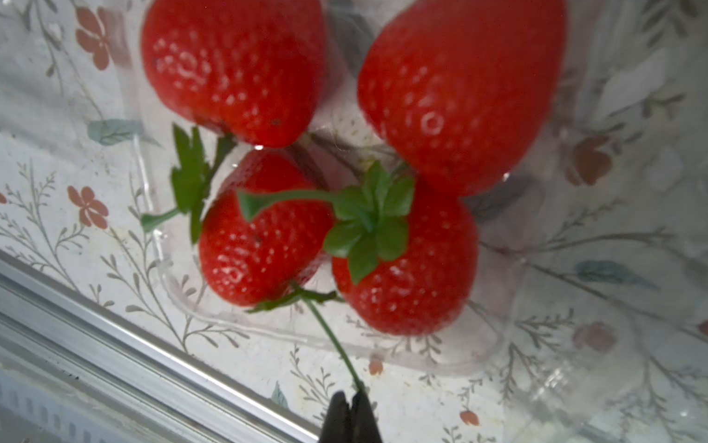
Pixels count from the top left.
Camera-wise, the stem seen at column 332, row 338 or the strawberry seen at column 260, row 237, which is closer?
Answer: the strawberry
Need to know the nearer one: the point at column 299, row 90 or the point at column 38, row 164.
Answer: the point at column 299, row 90
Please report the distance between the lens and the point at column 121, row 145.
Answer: about 11.7 centimeters
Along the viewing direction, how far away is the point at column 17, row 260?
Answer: about 15.6 centimeters
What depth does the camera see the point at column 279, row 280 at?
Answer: about 9.2 centimeters
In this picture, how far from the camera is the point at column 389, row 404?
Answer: about 13.6 centimeters
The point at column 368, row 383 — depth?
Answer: about 13.5 centimeters
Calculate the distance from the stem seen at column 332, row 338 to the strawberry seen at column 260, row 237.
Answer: about 5.6 centimeters
